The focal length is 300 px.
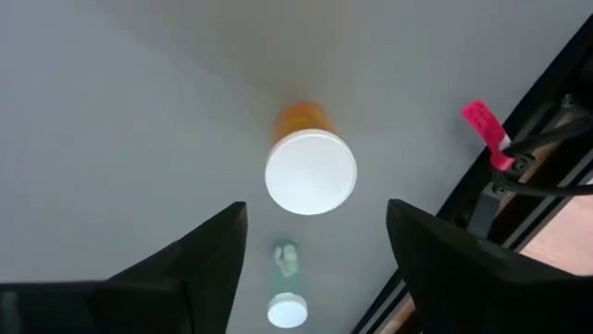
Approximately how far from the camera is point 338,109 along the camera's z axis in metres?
0.20

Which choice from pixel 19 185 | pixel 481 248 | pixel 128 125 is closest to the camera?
pixel 481 248

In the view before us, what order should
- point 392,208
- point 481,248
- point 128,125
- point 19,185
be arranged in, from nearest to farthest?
1. point 481,248
2. point 392,208
3. point 128,125
4. point 19,185

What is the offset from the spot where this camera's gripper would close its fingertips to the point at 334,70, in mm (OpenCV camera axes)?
(14, -78, 82)

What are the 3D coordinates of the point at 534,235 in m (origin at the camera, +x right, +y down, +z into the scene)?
(0.186, 0.055, 0.232)

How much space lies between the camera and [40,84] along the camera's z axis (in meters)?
0.20

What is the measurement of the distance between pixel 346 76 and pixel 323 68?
1.5 centimetres

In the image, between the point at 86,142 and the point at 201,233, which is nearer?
the point at 201,233

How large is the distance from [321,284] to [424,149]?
152 mm

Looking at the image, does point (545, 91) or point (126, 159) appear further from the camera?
point (126, 159)

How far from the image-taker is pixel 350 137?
21.1cm

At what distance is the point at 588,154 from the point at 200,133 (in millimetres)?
262

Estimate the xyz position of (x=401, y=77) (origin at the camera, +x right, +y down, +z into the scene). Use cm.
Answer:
(6.8, -5.5, 19.1)

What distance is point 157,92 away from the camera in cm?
20.0

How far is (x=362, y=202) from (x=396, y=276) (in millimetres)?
85

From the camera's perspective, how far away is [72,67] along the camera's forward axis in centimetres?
19.3

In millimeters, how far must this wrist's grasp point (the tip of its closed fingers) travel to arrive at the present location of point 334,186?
48

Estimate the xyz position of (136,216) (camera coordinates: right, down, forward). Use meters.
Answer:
(-0.131, 0.043, 0.247)

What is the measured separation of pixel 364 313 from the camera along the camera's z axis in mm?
293

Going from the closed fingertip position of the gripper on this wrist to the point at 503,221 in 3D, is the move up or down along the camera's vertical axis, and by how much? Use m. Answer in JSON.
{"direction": "down", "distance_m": 0.025}

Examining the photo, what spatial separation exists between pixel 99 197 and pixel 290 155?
0.595 feet

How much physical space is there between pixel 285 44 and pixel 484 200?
173 mm

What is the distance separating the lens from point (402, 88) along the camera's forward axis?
0.638ft

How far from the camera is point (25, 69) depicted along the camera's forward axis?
194 millimetres

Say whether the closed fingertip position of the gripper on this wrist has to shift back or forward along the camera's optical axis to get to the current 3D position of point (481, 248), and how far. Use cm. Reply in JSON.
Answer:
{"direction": "back", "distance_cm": 4.1}

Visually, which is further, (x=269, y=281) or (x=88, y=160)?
(x=269, y=281)

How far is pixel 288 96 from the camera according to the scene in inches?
7.84
